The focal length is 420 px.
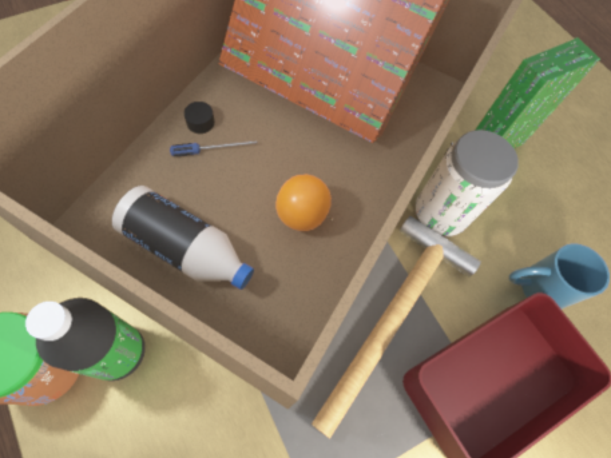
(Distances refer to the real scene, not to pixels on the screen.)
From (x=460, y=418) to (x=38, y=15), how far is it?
906 mm

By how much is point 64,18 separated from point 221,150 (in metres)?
0.255

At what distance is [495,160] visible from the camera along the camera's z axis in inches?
18.94

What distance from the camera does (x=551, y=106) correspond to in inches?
22.93

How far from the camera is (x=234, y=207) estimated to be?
59.0cm

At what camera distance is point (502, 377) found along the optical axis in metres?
0.519

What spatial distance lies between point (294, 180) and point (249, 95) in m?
0.223

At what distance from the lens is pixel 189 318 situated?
30.8 cm

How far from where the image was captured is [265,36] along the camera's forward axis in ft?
2.011

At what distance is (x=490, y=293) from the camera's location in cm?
56.8

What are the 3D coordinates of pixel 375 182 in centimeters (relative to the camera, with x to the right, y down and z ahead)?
(10.3, -6.9, 62.4)

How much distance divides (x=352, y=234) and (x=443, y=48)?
35.8 centimetres

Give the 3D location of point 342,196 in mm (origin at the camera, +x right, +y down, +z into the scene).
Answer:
(54, -47, 610)

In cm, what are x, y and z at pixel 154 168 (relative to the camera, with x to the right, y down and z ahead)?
(-21.9, -8.7, 60.7)

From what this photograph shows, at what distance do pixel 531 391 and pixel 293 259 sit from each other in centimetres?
33.4

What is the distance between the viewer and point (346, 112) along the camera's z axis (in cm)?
61.0

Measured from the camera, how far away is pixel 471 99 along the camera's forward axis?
0.710 meters
